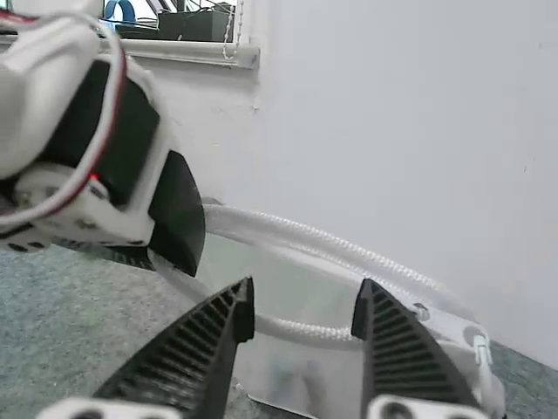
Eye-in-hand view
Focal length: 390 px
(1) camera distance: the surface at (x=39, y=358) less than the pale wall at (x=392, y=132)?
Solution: Yes.
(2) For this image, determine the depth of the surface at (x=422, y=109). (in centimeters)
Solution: Approximately 42.7 cm.
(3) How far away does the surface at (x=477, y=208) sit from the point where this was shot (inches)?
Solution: Approximately 15.8 in.
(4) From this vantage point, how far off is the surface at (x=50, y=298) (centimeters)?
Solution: Approximately 40.5 cm.
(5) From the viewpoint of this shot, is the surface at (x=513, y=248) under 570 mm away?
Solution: Yes.
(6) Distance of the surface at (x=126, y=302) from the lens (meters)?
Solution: Approximately 0.413 m.
